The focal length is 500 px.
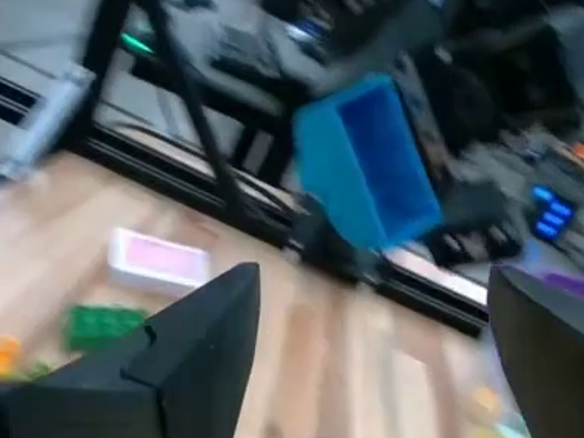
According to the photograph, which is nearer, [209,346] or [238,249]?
[209,346]

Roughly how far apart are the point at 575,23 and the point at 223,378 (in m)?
0.24

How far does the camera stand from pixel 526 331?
8.7 cm

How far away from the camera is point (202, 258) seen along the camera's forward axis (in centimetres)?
53.3

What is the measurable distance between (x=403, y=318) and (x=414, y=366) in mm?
90

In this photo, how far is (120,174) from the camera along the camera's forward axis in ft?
2.12

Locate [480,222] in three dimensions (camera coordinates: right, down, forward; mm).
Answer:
(98, 2, 254)

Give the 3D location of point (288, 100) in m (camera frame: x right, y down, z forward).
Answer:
(-0.006, -0.242, 1.018)

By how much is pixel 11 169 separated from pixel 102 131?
155 millimetres

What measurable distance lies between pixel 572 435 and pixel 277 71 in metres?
1.04

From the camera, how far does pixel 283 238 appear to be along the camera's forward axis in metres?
0.65

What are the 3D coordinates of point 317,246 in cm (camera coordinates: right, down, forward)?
(3.4, 3.6, 65.8)

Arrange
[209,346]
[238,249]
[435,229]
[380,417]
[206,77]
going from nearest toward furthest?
[209,346], [435,229], [380,417], [238,249], [206,77]

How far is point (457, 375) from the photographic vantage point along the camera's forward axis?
0.59 m

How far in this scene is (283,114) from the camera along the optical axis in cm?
100.3

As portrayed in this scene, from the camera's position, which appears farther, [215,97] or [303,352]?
[215,97]

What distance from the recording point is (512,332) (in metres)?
0.09

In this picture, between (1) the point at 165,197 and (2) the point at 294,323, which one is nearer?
(2) the point at 294,323

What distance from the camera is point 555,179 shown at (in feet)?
15.32

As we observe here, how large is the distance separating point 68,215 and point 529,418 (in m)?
0.52

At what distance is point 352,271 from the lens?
2.157 ft

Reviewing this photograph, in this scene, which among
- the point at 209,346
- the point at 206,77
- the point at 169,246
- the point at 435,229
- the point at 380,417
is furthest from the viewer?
the point at 206,77
